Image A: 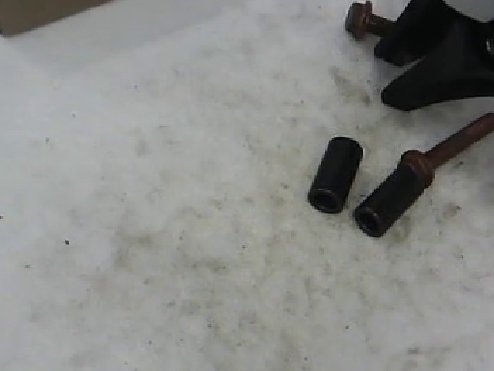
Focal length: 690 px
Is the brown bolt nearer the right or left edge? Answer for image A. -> right
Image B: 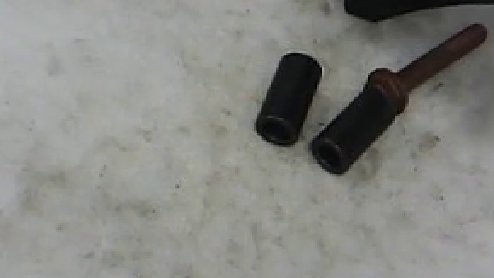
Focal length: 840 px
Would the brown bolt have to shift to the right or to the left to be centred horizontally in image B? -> left
